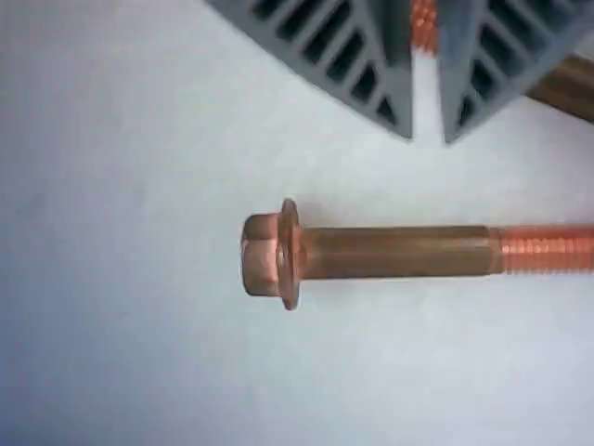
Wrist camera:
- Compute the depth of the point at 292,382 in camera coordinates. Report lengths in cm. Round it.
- 18 centimeters from the camera.
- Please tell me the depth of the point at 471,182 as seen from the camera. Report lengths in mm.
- The depth is 203 millimeters.
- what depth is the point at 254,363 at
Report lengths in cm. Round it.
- Looks like 18 centimeters.
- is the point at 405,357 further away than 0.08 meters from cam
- Yes.
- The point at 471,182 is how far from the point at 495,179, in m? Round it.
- Around 0.01 meters.
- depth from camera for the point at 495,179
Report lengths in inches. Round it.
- Estimated at 8 inches.
